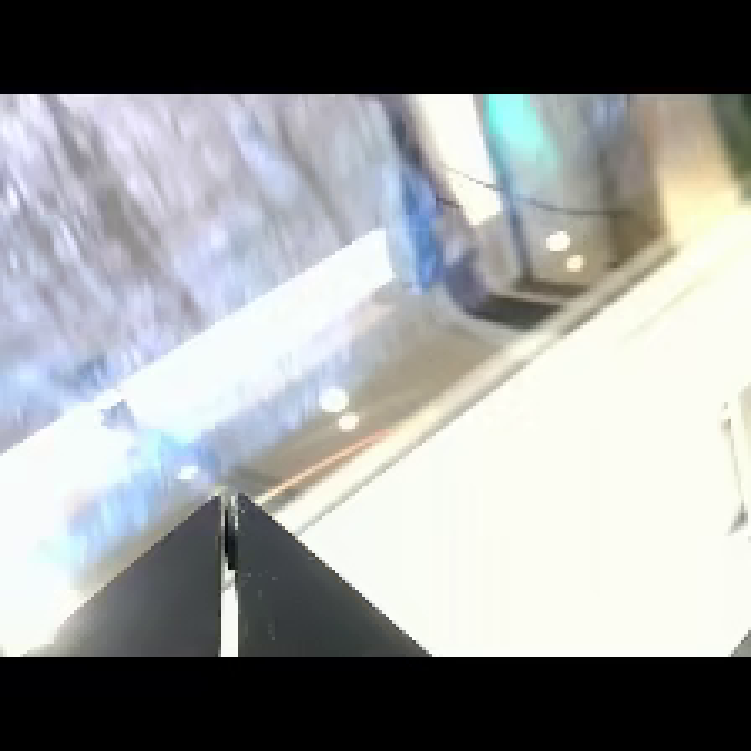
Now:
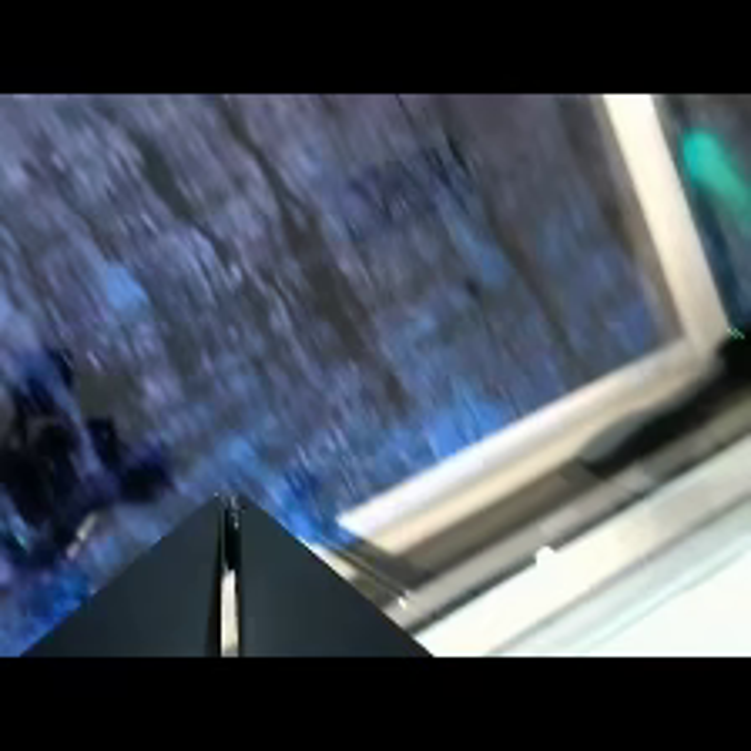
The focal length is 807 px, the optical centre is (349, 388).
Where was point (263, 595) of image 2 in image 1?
on the gripper
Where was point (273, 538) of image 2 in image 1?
on the gripper
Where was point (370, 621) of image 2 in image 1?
on the gripper
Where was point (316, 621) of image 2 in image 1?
on the gripper
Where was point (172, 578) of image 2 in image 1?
on the gripper
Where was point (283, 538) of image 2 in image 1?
on the gripper
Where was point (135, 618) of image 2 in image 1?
on the gripper
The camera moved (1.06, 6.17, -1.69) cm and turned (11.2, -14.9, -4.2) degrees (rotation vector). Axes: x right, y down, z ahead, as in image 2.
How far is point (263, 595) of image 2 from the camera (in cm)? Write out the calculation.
Same point in image 1: it moves with the camera, so can't triangulate
Estimated depth ~ 11.5 cm
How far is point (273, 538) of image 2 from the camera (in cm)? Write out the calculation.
Same point in image 1: it moves with the camera, so can't triangulate
Estimated depth ~ 13.7 cm
